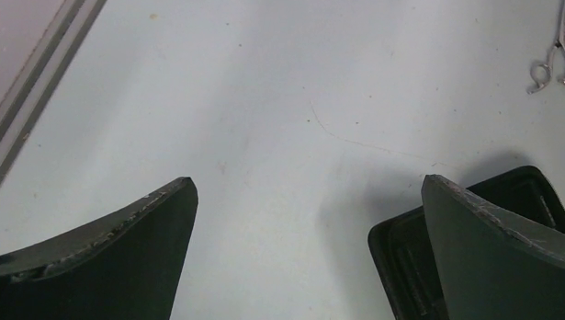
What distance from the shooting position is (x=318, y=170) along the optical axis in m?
0.375

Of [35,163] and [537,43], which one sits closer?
[35,163]

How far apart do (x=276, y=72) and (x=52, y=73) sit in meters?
0.217

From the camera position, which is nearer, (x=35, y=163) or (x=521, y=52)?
(x=35, y=163)

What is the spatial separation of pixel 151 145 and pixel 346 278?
0.214 m

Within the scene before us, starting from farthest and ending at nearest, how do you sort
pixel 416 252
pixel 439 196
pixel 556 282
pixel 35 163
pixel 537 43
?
pixel 537 43 > pixel 35 163 > pixel 416 252 > pixel 439 196 > pixel 556 282

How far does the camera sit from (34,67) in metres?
0.411

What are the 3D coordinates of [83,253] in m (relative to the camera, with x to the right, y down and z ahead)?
(-0.040, 0.019, 0.084)

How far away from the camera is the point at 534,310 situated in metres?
0.074

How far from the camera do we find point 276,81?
39.4cm

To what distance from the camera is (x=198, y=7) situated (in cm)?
40.9

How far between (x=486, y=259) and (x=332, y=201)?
0.274 m

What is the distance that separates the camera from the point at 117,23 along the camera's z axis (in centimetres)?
39.9

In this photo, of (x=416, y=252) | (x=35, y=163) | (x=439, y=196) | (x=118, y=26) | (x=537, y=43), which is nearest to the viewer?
(x=439, y=196)

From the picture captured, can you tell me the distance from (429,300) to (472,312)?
23.5 centimetres

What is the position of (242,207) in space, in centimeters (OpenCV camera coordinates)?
(-3.5, 4.2, 36.3)

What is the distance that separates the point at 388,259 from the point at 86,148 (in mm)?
279

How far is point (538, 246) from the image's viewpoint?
79mm

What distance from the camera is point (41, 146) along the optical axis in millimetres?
365

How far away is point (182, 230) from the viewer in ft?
0.457

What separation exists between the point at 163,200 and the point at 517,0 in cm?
49.5

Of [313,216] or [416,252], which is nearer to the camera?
[416,252]

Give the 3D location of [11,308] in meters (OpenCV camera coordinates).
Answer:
(-0.041, 0.022, 0.064)
